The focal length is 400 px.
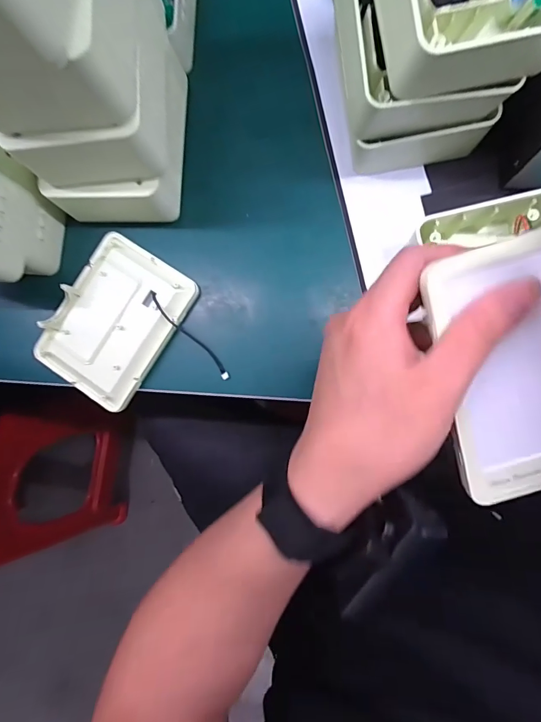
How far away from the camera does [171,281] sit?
35.1 cm

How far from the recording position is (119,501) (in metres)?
1.06

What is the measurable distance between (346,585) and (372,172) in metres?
0.32

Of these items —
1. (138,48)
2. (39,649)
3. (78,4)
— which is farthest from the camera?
(39,649)

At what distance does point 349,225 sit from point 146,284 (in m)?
0.18

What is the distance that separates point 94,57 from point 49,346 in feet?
0.77

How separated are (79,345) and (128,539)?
995 mm

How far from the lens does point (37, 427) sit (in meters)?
0.76

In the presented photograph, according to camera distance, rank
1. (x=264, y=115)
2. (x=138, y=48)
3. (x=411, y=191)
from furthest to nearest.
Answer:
1. (x=264, y=115)
2. (x=411, y=191)
3. (x=138, y=48)

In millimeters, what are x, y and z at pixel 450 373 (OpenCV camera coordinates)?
(80, 5, 183)

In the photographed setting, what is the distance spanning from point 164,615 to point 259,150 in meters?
0.39

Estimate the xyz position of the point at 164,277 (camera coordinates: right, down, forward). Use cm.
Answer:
(-9.4, -7.4, 35.2)

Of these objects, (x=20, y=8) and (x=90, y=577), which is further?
(x=90, y=577)

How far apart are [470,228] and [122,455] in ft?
3.11

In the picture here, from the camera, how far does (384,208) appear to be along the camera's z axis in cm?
35.0

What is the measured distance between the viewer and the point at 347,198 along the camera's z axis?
1.157ft

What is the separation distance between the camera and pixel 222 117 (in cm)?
37.5

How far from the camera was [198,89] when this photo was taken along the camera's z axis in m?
0.37

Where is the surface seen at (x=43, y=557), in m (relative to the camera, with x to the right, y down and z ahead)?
(-0.538, 0.464, 0.960)

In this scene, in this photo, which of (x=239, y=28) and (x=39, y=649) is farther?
(x=39, y=649)

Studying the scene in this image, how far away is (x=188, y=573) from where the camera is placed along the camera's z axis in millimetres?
261

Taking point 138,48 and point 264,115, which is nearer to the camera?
point 138,48

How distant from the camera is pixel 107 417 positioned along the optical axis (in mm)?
963
